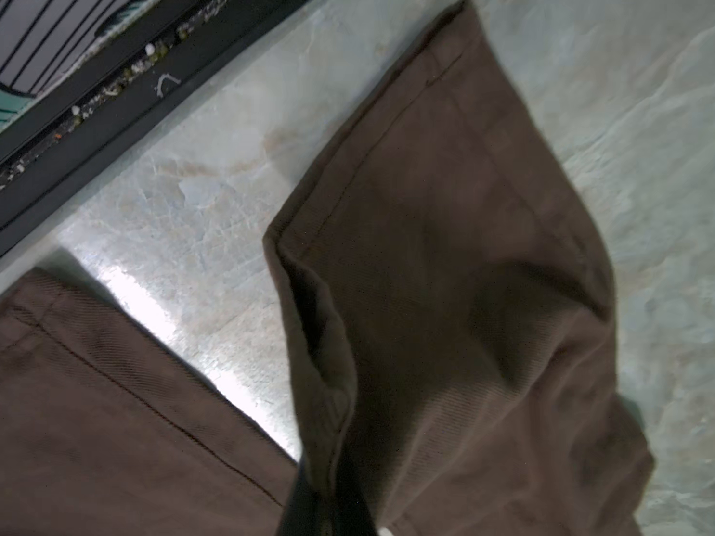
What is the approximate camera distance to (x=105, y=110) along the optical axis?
0.165m

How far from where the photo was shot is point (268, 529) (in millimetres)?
220

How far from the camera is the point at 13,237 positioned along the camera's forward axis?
0.468 ft

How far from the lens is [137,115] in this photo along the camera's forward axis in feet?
0.545

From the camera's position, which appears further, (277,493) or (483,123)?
(277,493)

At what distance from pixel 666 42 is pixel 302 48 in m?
0.185

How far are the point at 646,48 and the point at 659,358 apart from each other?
0.649ft

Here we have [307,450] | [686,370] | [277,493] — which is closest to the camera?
[307,450]

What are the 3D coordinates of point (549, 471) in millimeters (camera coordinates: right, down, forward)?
(132, 133, 242)

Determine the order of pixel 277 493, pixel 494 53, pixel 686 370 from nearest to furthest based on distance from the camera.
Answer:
pixel 494 53 < pixel 277 493 < pixel 686 370

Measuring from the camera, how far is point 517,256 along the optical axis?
0.195 m

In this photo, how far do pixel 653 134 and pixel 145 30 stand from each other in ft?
0.920

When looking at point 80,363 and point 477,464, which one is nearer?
point 80,363

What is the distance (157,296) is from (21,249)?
6.1cm

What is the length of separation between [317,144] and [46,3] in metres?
0.118

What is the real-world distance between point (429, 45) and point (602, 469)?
29.9cm

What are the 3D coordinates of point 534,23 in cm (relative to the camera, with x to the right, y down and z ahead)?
(8.1, -10.7, 16.3)

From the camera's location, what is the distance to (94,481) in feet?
0.576

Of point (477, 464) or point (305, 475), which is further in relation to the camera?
point (477, 464)

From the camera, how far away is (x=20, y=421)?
153 millimetres

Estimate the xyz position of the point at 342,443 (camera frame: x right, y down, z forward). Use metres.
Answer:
(-0.004, 0.040, 0.078)

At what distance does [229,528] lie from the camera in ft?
0.695

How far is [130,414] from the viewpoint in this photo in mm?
168
